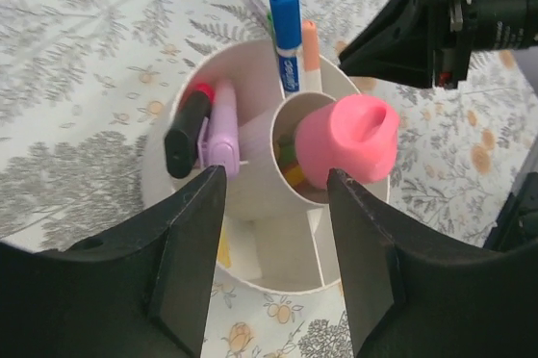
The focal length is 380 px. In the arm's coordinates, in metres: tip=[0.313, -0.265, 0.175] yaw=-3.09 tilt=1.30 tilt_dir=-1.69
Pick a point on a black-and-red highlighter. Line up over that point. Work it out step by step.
Black-and-red highlighter: pixel (183, 141)
Going straight down, the gripper lands at: (174, 220)
Offset right in the picture ≈ -0.030 m (measured parallel to the ground, though from here the point appears right of the landing spot)
Offset up in the picture ≈ 0.017 m
Picture right, in the arm's axes = (cos(yaw), sin(yaw)) = (cos(-3.09), sin(-3.09)) = (-0.999, -0.052)
Picture up, in the arm's axes = (-sin(yaw), cos(yaw)) = (0.052, -0.999)
Move = offset right × picture right + offset up × picture up = -0.030 × (-0.999, -0.052) + 0.017 × (0.052, -0.999) = (0.031, -0.015) m
Goal = tip + move = (0.313, -0.265) + (0.031, -0.015) = (0.344, -0.280) m
Length of the move = √(0.031² + (-0.015)²) = 0.034 m
Lined up before the move (within 0.02 m)? 0.034 ≥ 0.02, so no
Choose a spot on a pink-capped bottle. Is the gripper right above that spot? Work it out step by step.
Pink-capped bottle: pixel (349, 137)
Going straight down, the gripper lands at: (174, 220)
Offset right in the picture ≈ 0.032 m
Offset up in the picture ≈ 0.019 m
Picture right, in the arm's axes = (cos(yaw), sin(yaw)) = (cos(-3.09), sin(-3.09)) = (-0.999, -0.052)
Picture up, in the arm's axes = (-sin(yaw), cos(yaw)) = (0.052, -0.999)
Move = offset right × picture right + offset up × picture up = 0.032 × (-0.999, -0.052) + 0.019 × (0.052, -0.999) = (-0.031, -0.021) m
Goal = tip + move = (0.313, -0.265) + (-0.031, -0.021) = (0.282, -0.286) m
Length of the move = √((-0.031)² + (-0.021)²) = 0.037 m
Lined up (within 0.02 m)? 0.037 ≥ 0.02, so no
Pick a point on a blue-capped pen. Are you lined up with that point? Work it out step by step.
Blue-capped pen: pixel (287, 31)
Going straight down, the gripper lands at: (174, 220)
Offset right in the picture ≈ 0.015 m
Offset up in the picture ≈ 0.083 m
Picture right, in the arm's axes = (cos(yaw), sin(yaw)) = (cos(-3.09), sin(-3.09)) = (-0.999, -0.052)
Picture up, in the arm's axes = (-sin(yaw), cos(yaw)) = (0.052, -0.999)
Move = offset right × picture right + offset up × picture up = 0.015 × (-0.999, -0.052) + 0.083 × (0.052, -0.999) = (-0.011, -0.084) m
Goal = tip + move = (0.313, -0.265) + (-0.011, -0.084) = (0.302, -0.349) m
Length of the move = √((-0.011)² + (-0.084)²) = 0.085 m
Lined up (within 0.02 m)? 0.085 ≥ 0.02, so no
